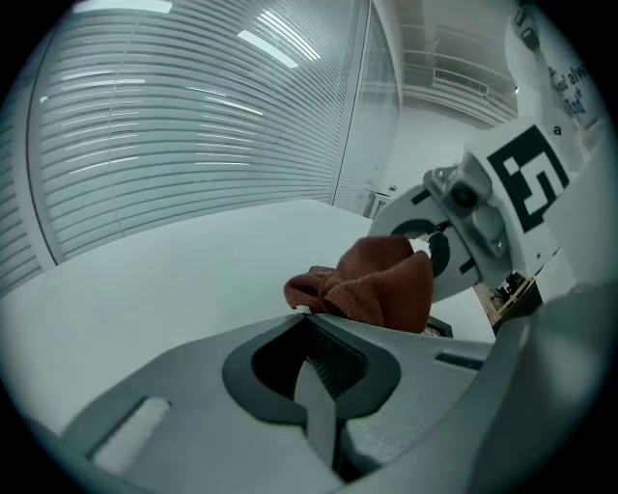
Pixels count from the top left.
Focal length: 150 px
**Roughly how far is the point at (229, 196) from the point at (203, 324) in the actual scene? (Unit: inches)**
17.0

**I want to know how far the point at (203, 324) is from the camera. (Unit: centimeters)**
14.3

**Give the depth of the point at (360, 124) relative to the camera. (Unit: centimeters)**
104.4

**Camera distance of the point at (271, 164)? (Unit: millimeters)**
536

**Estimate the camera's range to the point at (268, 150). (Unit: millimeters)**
490

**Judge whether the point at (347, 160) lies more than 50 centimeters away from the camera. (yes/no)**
yes

